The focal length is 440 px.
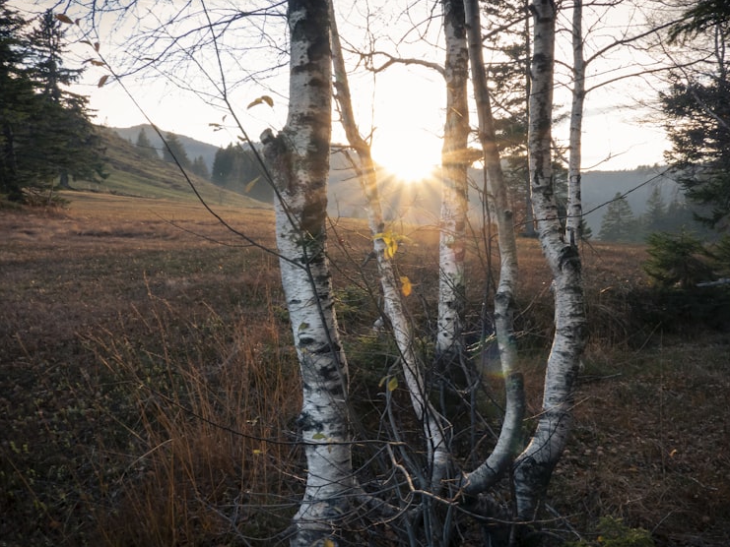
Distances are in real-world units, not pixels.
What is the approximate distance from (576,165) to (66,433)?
8.52m

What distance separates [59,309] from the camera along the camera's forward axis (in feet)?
25.1

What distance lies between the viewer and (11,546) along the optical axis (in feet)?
11.0

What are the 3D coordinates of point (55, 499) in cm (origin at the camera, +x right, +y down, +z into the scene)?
(-239, 176, 379)

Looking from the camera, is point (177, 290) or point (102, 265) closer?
point (177, 290)

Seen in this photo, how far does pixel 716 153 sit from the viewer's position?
13.3 metres

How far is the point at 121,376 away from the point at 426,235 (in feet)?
41.1

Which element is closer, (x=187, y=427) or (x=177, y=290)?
(x=187, y=427)

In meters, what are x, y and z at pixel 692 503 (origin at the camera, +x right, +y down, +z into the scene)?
(2.84, 1.99, 3.59)

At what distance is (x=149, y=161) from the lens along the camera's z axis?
229 feet

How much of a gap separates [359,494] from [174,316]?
18.1 feet

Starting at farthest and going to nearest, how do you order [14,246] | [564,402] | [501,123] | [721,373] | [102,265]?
[501,123] → [14,246] → [102,265] → [721,373] → [564,402]

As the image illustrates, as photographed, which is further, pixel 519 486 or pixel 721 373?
pixel 721 373

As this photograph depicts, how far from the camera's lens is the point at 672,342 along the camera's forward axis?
25.3ft

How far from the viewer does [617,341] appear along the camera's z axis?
24.9 ft

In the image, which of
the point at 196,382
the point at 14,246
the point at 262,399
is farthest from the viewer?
the point at 14,246

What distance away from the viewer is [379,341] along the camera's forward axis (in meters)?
4.92

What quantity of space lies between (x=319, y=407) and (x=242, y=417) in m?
1.58

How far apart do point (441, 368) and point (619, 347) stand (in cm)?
447

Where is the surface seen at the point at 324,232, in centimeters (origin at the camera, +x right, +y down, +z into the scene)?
(-22, -25, 266)

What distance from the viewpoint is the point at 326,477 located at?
266 centimetres

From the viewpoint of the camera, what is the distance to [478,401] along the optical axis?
4730mm

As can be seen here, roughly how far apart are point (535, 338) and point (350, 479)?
5.37 meters
